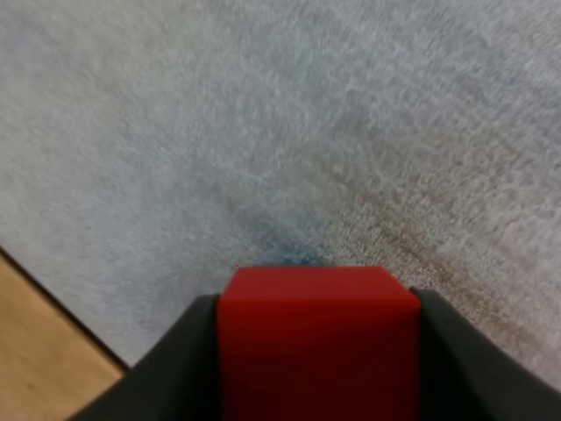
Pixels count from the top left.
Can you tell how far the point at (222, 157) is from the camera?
Maybe 303 millimetres.
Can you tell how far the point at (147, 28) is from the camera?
Maybe 315 millimetres.
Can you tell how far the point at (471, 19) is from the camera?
Maybe 298 millimetres.
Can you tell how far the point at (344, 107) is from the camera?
Maybe 300 millimetres.
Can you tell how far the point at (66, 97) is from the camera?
Maybe 315 millimetres.
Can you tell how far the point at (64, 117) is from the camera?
Maybe 314 millimetres.
